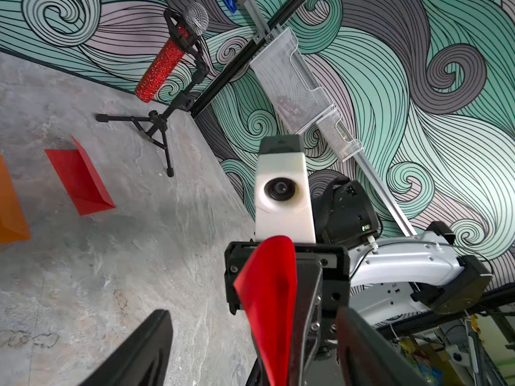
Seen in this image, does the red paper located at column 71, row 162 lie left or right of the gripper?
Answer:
left
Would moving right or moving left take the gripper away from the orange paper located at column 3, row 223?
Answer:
right
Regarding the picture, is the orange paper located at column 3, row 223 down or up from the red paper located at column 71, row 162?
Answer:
down
